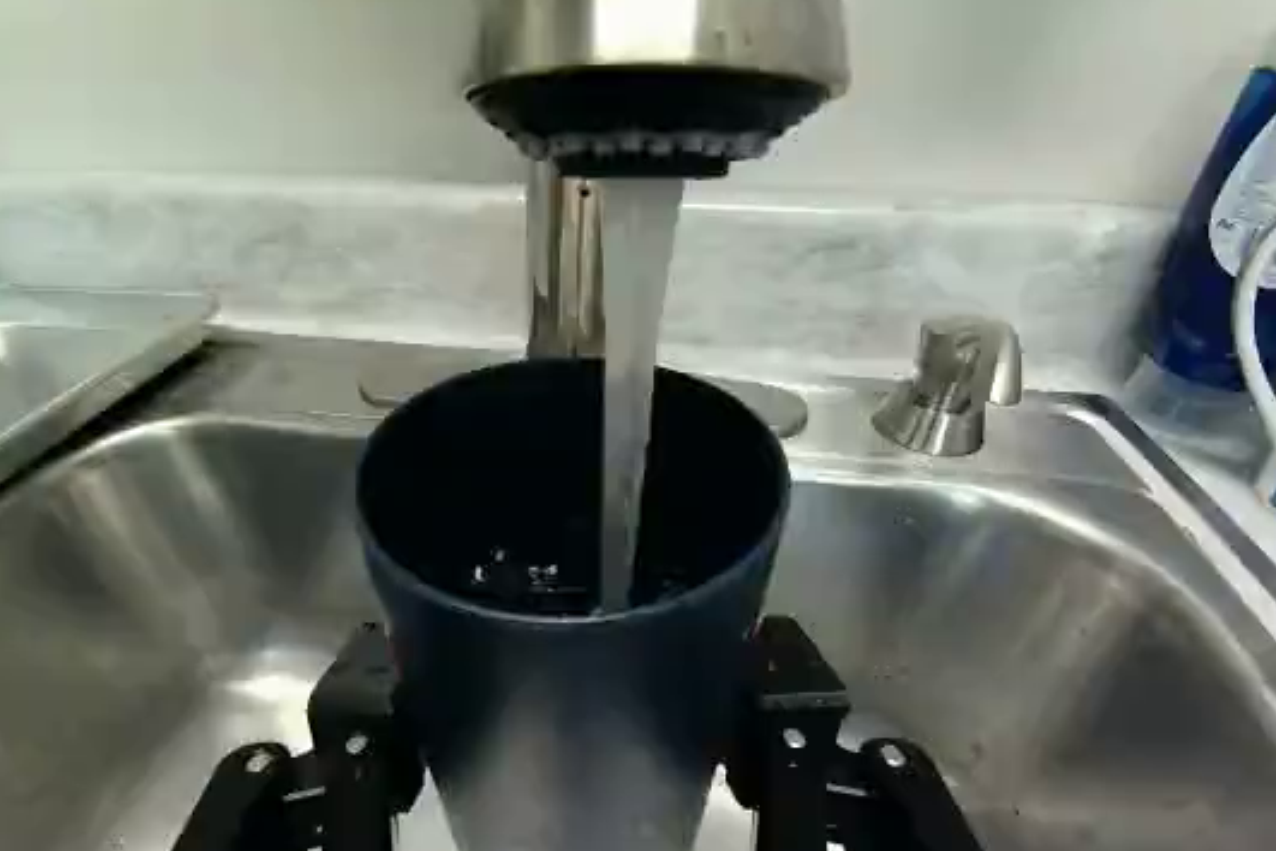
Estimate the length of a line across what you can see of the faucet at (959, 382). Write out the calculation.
Real span: about 7.0 cm
Endpoints: (923, 449), (993, 320)
Apparent span = sqrt((993 - 923)^2 + (449 - 320)^2) = 147 px
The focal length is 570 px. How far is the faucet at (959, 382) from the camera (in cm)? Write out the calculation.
Distance = focal length * real span / apparent span = 570 * 7.0 / 147 = 27.1 cm
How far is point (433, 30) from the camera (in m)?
0.327
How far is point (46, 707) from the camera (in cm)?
30.5
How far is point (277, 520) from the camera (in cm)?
36.4
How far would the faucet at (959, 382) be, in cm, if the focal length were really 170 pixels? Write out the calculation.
Distance = focal length * real span / apparent span = 170 * 7.0 / 147 = 8.1 cm
